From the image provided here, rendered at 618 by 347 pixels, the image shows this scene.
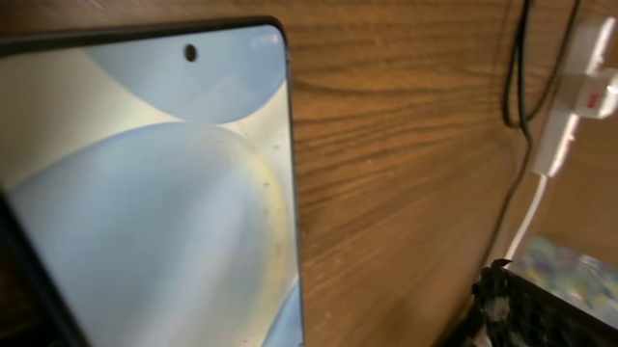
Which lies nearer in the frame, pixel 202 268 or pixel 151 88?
pixel 151 88

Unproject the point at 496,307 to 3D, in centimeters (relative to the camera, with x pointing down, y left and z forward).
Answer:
(3.7, -5.1, 8.5)

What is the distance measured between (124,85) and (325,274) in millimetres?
130

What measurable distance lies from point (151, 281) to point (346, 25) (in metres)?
0.106

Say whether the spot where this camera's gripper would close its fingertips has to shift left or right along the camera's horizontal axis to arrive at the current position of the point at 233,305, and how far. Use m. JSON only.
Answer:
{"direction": "left", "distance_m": 0.027}

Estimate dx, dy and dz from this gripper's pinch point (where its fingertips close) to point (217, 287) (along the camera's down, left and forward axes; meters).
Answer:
(0.005, 0.030, 0.011)

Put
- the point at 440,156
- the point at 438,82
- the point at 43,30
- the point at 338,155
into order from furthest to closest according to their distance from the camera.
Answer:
the point at 440,156 > the point at 438,82 > the point at 338,155 > the point at 43,30

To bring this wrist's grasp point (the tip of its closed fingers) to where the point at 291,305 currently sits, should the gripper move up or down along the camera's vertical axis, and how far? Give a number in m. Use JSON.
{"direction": "down", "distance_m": 0.028}

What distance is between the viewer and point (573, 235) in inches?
29.92

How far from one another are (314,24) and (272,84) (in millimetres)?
27

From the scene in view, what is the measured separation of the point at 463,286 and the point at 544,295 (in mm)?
392

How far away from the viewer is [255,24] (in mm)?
89

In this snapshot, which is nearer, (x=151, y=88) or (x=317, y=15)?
(x=151, y=88)

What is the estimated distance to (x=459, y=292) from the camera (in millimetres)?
406

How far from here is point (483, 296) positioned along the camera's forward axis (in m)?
0.092

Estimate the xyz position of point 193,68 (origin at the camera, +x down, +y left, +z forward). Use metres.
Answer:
(-0.026, 0.029, 0.078)

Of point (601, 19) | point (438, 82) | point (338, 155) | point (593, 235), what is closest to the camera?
point (338, 155)

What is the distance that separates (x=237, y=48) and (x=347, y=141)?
6.7 cm

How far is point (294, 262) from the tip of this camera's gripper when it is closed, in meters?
0.043

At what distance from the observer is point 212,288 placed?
0.105 m

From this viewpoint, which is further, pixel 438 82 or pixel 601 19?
pixel 601 19

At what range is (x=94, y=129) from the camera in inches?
2.62

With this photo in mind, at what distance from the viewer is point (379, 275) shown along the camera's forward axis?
21.2cm

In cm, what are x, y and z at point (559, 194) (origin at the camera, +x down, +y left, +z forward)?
(4.9, -61.0, 75.8)

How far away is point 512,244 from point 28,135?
666 mm

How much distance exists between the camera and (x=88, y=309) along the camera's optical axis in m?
0.076

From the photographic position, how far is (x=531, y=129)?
1.210 ft
